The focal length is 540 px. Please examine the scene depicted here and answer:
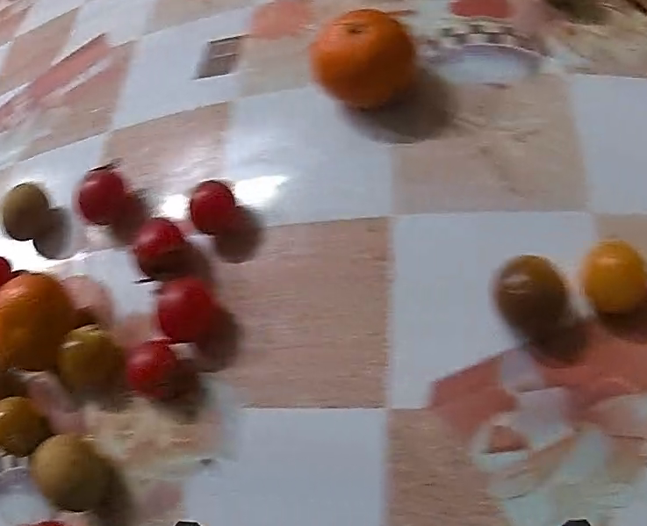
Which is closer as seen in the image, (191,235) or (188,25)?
(191,235)

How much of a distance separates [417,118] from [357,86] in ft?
0.086

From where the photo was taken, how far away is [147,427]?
17.3cm

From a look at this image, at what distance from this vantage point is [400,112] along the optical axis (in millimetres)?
195

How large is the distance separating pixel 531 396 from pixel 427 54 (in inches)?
5.45

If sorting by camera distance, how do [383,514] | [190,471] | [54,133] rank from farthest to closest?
1. [54,133]
2. [190,471]
3. [383,514]

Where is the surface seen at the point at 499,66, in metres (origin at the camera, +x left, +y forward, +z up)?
(-0.065, 0.194, 0.080)

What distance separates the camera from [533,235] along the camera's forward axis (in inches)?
6.42

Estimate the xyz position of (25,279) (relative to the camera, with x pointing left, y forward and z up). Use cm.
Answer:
(11.0, 17.9, 0.0)

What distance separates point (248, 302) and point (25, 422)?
0.316 feet

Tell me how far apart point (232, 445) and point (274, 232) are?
0.073 m

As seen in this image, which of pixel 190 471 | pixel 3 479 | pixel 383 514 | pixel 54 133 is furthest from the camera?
pixel 54 133

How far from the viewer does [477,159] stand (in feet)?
0.588

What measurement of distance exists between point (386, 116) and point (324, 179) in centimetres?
3.4

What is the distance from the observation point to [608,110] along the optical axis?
17.5 cm

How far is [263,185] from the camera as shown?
0.198 meters

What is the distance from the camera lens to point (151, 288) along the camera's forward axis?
0.194m

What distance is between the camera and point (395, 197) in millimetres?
181

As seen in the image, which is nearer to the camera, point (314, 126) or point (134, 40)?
point (314, 126)

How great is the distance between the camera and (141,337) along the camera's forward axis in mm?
188

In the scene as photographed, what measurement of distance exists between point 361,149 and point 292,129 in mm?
30

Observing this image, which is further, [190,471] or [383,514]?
[190,471]

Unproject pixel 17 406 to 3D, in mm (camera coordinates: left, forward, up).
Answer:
(116, 174, -46)
